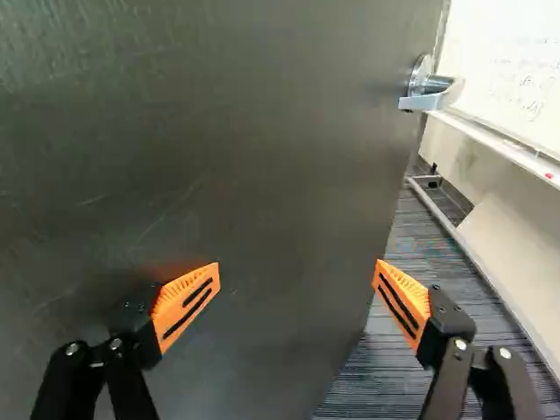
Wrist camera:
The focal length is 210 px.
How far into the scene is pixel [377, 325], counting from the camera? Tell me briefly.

Pixel [377, 325] sits about 38.3 inches away.

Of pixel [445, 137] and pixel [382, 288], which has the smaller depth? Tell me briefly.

Closer: pixel [382, 288]

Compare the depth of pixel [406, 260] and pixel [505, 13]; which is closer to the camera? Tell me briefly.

Pixel [505, 13] is in front.

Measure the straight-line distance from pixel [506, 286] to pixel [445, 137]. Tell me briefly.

It's about 49.1 inches.

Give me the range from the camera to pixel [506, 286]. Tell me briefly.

That's 37.4 inches.

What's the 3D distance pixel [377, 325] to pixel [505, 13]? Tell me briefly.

Roughly 56.3 inches in a straight line.

